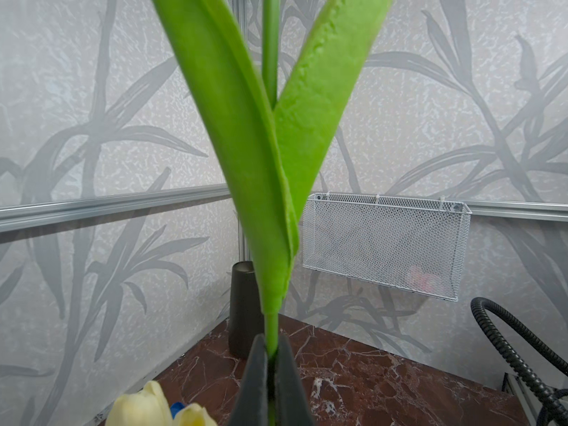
Query: what is distance of pixel column 519, row 102 to the camera
A. 49.9 cm
B. 23.4 cm
Result: A. 49.9 cm
Query: what is distance of pixel column 300, row 185 to the camera
A. 4.3 cm
B. 12.3 cm
C. 7.2 cm
Result: C. 7.2 cm
Query: what is distance of pixel column 18, row 374 to the camera
A. 54.5 cm
B. 24.1 cm
C. 16.1 cm
D. 36.3 cm
Result: D. 36.3 cm
Query: what is distance of pixel column 351, row 145 to the camera
A. 65.7 cm
B. 37.5 cm
Result: A. 65.7 cm
Query: what is distance of pixel column 117, row 152 to the camera
A. 69.3 cm
B. 46.7 cm
Result: B. 46.7 cm
